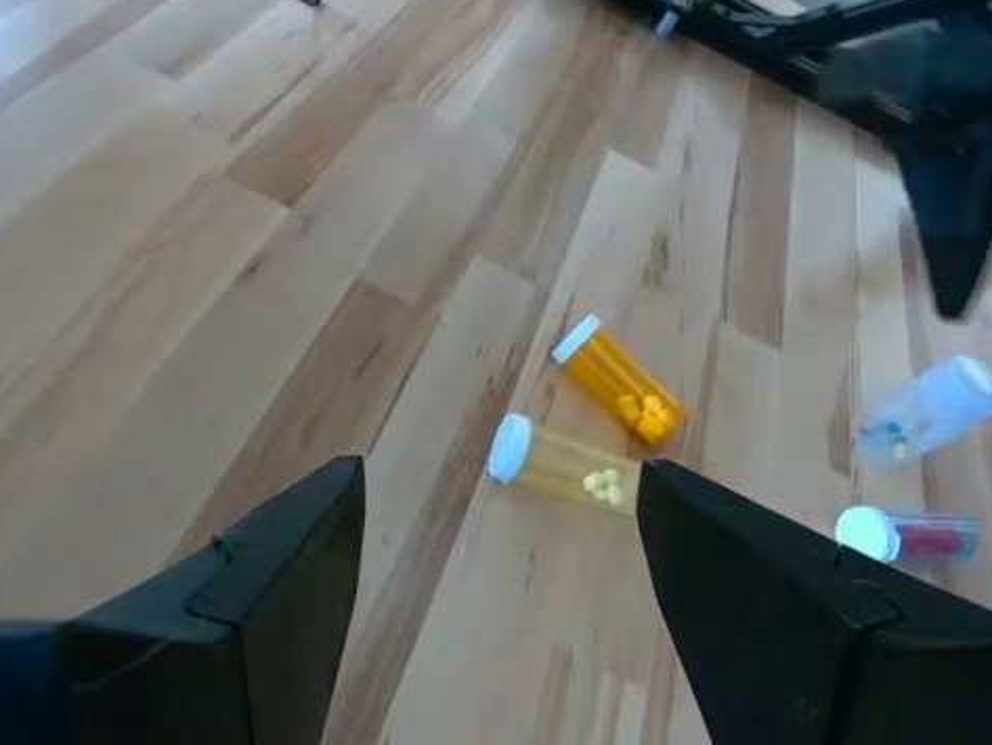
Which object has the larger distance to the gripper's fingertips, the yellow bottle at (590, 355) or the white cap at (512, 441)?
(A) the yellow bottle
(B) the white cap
A

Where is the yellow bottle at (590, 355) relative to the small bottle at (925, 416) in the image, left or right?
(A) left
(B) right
A

